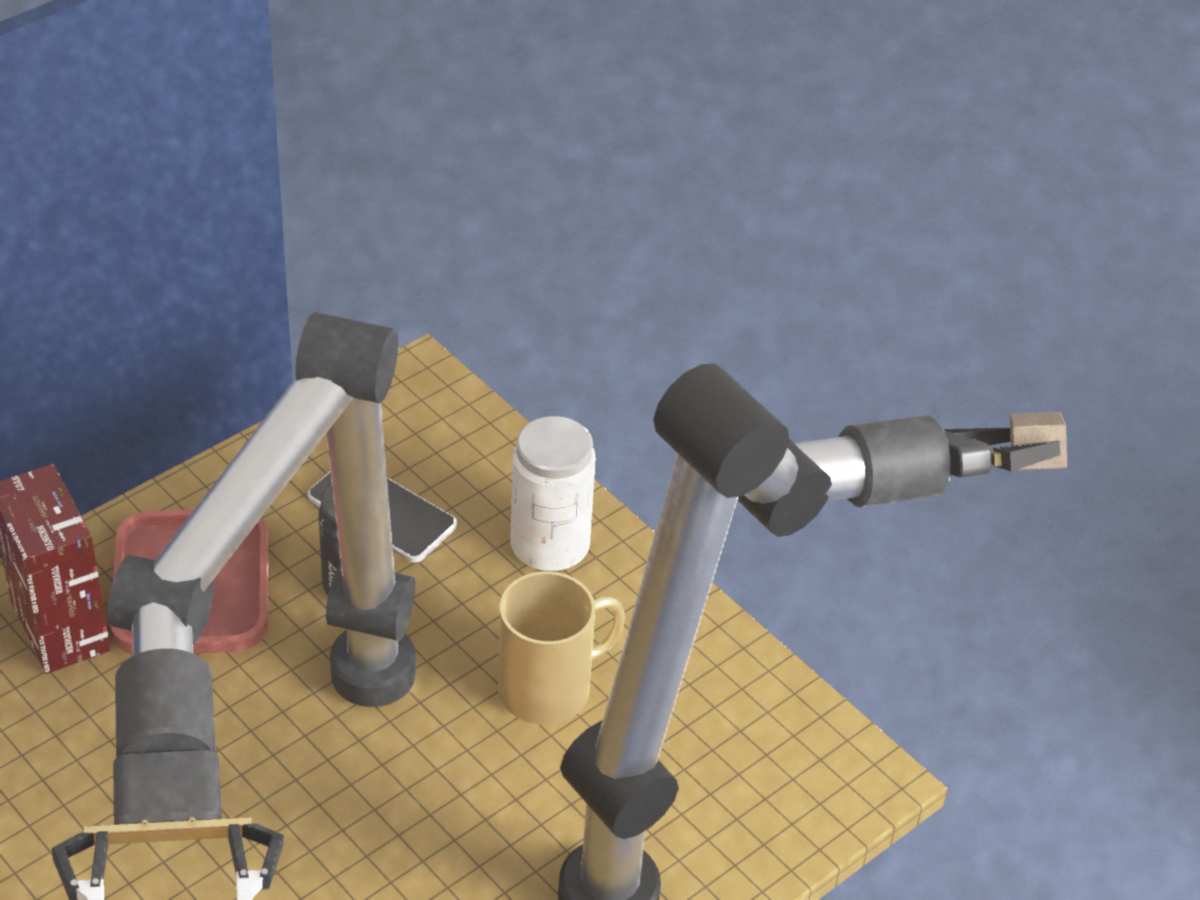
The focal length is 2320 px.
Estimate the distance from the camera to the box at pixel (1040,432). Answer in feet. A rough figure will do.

6

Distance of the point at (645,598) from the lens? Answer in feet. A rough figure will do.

6

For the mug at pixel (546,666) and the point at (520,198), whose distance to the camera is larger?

point at (520,198)

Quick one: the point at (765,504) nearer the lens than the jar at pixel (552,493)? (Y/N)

Y

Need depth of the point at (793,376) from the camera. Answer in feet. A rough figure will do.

11

